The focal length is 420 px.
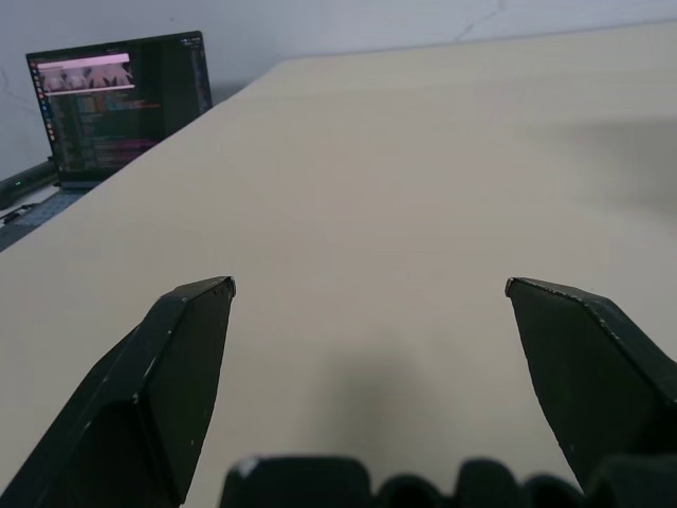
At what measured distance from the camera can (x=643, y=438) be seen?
0.202 ft

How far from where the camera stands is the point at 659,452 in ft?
0.197

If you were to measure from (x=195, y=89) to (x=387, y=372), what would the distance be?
638 mm

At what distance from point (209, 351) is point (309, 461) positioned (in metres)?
0.038

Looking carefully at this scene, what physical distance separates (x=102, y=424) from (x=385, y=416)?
6.8 centimetres

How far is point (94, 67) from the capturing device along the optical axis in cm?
64.7

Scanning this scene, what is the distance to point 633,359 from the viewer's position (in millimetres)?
64

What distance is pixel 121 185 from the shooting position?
0.317 meters

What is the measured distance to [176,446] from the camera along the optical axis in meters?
0.067

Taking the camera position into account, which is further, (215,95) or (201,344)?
(215,95)

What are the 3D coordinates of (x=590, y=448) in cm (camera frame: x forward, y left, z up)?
(7.1, -4.4, -3.3)

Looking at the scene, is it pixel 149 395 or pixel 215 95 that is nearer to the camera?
pixel 149 395

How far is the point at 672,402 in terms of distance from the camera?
0.058 m

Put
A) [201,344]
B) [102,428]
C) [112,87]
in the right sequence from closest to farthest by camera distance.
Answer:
[102,428] < [201,344] < [112,87]

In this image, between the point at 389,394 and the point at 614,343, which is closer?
the point at 614,343

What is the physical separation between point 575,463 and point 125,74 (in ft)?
2.473

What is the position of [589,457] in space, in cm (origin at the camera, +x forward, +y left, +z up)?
(7.1, -4.4, -3.5)

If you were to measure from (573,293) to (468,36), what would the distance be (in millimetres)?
636

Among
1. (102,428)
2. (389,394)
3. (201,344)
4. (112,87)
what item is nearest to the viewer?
(102,428)

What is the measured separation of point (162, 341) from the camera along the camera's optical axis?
2.63 inches

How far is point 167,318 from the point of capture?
72 mm

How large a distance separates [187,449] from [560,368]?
2.78 inches

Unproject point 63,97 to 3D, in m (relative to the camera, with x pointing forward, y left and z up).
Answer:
(0.675, 0.449, 0.260)
